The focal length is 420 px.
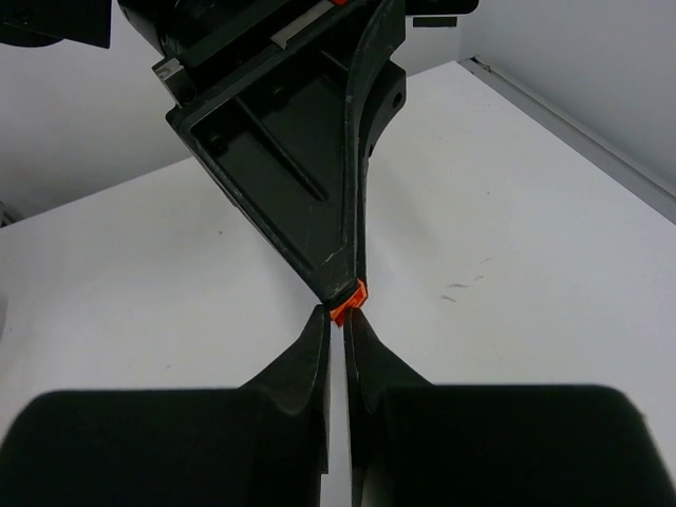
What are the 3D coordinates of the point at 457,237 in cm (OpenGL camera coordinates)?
(11.3, 2.2, -42.0)

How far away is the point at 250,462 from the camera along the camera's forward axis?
0.103 feet

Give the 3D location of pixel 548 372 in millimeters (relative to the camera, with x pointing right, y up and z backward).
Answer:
(159, -89, -324)

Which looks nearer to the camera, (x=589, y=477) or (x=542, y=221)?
(x=589, y=477)

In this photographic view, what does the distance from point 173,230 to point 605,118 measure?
535mm

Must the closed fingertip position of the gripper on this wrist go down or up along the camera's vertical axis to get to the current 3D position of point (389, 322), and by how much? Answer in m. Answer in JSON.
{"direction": "down", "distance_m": 0.035}

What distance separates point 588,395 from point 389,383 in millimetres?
49

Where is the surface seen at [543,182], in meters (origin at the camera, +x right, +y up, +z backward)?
(0.216, 0.083, -0.451)

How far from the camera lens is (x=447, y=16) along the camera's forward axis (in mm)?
203

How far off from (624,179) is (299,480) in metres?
0.51

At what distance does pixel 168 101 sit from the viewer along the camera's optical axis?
0.58m

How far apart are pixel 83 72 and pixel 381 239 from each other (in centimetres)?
43.8

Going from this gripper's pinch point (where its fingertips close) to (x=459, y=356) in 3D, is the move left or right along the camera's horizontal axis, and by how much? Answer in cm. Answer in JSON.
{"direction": "right", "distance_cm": 9.7}

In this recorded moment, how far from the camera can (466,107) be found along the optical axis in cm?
55.4

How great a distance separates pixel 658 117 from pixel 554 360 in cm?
30.7

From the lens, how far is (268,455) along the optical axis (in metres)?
0.04

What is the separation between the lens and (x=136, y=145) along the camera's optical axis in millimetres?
610

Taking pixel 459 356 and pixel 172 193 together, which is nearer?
pixel 459 356

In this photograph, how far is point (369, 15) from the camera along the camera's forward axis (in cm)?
16.3

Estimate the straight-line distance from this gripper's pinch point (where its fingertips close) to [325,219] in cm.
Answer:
3.6

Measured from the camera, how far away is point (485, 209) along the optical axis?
0.44m

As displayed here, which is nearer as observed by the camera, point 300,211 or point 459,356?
point 300,211

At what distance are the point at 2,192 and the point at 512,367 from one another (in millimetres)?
701

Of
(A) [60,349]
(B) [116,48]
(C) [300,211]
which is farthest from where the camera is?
(B) [116,48]

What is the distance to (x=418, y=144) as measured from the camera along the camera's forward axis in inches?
20.46

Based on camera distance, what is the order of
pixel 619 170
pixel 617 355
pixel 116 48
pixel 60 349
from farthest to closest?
pixel 116 48, pixel 619 170, pixel 60 349, pixel 617 355

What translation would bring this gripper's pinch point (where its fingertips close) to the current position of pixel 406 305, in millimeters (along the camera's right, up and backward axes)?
(58, -21, -230)
